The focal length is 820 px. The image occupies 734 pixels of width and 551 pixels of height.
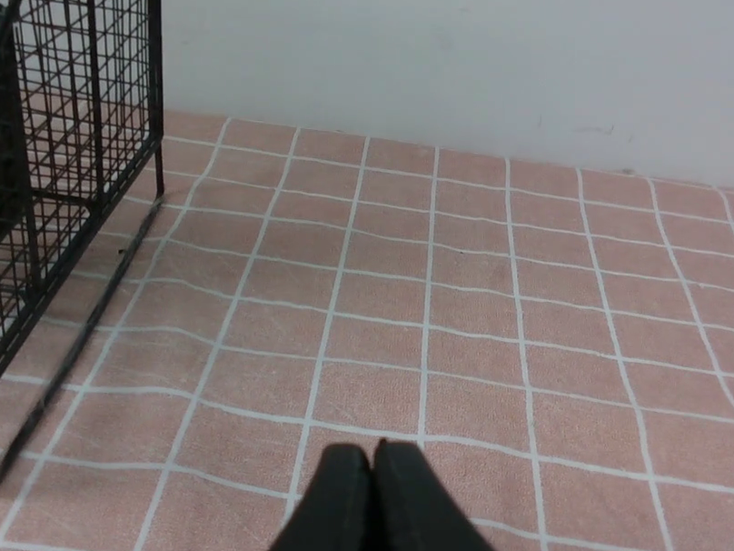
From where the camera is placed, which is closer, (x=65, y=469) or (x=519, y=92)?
(x=65, y=469)

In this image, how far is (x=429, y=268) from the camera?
1.562 feet

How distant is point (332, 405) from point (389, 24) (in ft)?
0.965

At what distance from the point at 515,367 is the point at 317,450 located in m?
0.117

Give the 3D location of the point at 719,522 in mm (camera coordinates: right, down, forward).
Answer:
(144, 101, 342)

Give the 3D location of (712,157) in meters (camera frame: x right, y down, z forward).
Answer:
(0.245, -0.083, 0.595)

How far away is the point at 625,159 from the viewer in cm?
60.1

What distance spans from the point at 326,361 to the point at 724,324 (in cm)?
22.8

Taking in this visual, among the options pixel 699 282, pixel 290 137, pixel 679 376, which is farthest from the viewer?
pixel 290 137

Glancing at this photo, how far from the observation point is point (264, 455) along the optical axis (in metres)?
0.342

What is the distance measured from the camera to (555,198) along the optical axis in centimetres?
56.6

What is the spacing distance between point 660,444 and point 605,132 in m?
0.280

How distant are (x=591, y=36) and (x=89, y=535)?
43.5cm

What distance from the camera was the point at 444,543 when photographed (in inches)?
3.37

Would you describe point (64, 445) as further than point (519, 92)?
No

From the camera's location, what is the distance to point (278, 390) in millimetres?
377

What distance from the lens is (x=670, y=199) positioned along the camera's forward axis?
58.2 centimetres

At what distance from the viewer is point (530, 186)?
57.4cm

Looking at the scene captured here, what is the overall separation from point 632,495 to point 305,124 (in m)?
0.362

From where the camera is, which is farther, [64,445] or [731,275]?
[731,275]

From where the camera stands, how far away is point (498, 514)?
1.088 feet

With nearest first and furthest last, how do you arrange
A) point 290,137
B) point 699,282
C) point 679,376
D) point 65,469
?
1. point 65,469
2. point 679,376
3. point 699,282
4. point 290,137

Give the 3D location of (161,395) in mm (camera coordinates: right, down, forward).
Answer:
(-92, 54, 364)
